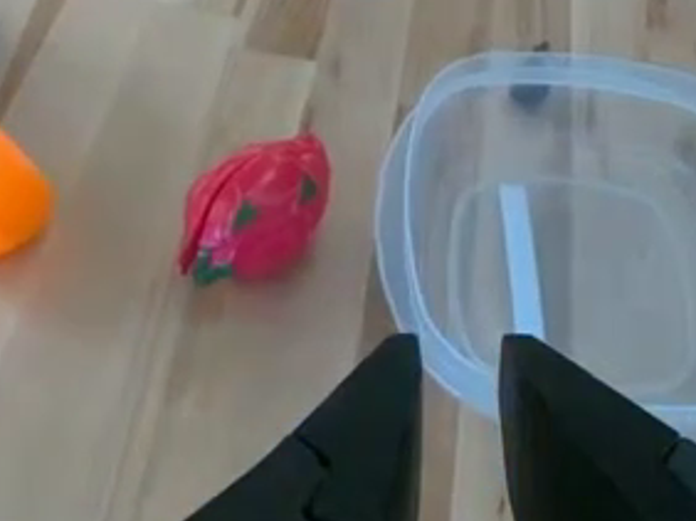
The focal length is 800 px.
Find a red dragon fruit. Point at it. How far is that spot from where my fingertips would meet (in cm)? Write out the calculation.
Where the fingertips would meet: pixel (475, 379), depth ≈ 11.0 cm
Red dragon fruit: pixel (260, 196), depth ≈ 30.2 cm
Ahead = object depth − fingertip depth = 30.2 − 11.0 = 19.2 cm
Right of the fingertips ≈ -6.3 cm
Down from the fingertips ≈ -3.6 cm
Distance = √(ahead² + right² + down²) = √(19.2² + (-6.3)² + (-3.6)²) = 20.5 cm
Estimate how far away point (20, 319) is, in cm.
31.3
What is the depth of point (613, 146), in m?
0.392
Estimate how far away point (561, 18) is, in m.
0.438
